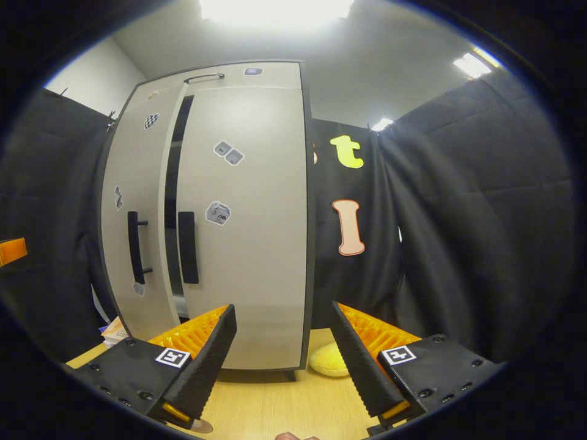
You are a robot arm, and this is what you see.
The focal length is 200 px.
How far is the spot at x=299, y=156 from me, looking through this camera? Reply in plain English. Looking through the camera, the spot at x=299, y=156 is about 0.362 metres away.
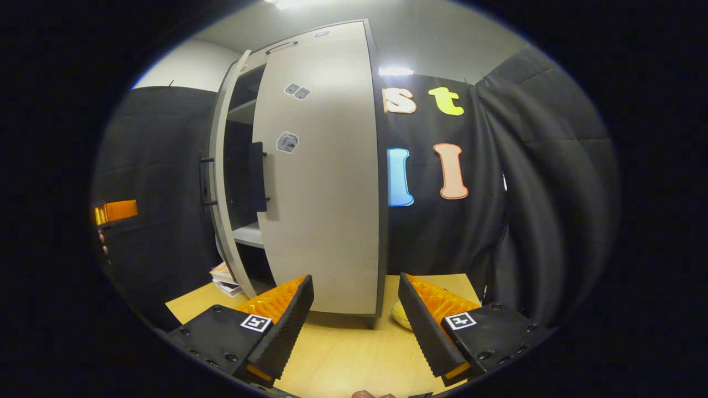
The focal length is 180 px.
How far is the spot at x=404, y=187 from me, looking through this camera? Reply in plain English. Looking through the camera, the spot at x=404, y=187 is about 0.783 metres away.
